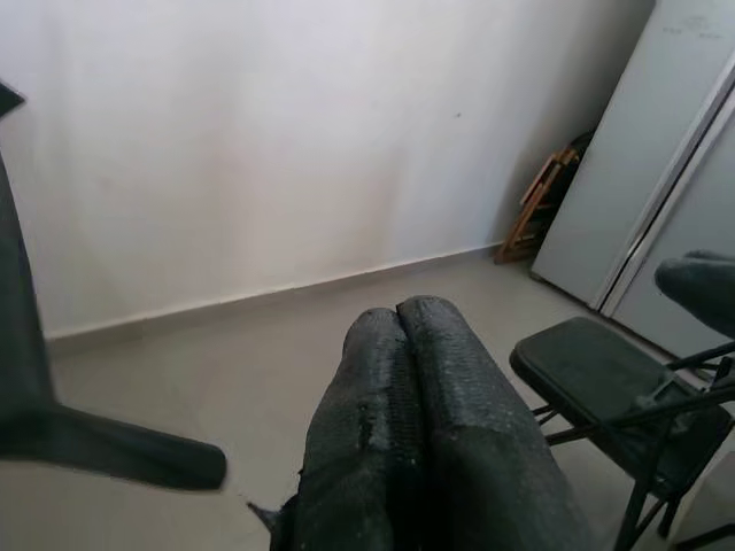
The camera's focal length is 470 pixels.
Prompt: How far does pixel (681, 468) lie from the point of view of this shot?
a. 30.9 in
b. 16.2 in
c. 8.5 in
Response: a

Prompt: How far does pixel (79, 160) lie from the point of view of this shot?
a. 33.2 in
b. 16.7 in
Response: a

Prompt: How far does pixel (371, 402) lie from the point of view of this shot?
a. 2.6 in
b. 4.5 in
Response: a

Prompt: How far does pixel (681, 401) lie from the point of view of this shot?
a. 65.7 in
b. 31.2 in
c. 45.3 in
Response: b

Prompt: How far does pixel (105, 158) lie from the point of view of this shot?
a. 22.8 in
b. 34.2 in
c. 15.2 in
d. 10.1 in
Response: b

